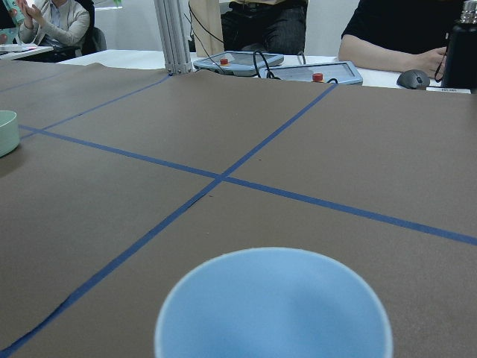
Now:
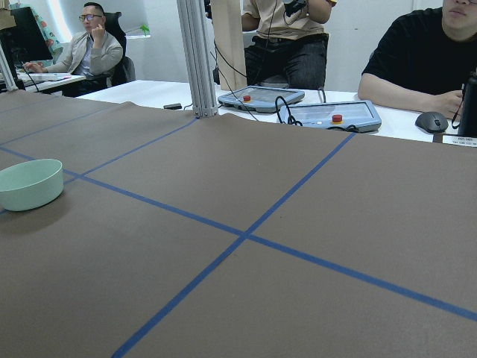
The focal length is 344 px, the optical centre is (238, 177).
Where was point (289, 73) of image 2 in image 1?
[268, 39]
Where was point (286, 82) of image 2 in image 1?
[265, 49]
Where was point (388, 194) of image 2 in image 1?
[374, 135]
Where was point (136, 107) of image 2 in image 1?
[104, 68]
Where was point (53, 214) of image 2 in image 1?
[7, 166]
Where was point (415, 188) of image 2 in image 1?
[402, 129]
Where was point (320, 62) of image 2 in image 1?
[299, 28]
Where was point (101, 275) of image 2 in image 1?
[58, 221]
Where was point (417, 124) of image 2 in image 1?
[398, 83]
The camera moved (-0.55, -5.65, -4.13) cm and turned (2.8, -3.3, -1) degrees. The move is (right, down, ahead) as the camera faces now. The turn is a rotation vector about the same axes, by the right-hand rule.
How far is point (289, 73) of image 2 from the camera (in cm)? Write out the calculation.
Match in image 1: (268, 39)
Lens distortion: small
Corrected for the turn = (268, 39) rotated by (-2.8, 3.3, 1) degrees = (290, 58)
Shift in y = 58 - 73 = -15 px
Pixels from centre = 58 - 177 = -119 px
Depth = (focal length × move down - pixels from centre × move ahead) / shift = (344 × (-5.65) - (-119) × (-4.13)) / (-15) = (-1943.6 - 491.47) / (-15) = -2435.07 / (-15) = 162.3 cm
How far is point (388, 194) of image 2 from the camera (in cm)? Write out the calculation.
Match in image 1: (374, 135)
Lens distortion: small
Corrected for the turn = (374, 135) rotated by (-2.8, 3.3, 1) degrees = (397, 154)
Shift in y = 154 - 194 = -40 px
Pixels from centre = 154 - 177 = -23 px
Depth = (focal length × move down - pixels from centre × move ahead) / shift = (344 × (-5.65) - (-23) × (-4.13)) / (-40) = (-1943.6 - 94.99) / (-40) = -2038.59 / (-40) = 51.0 cm
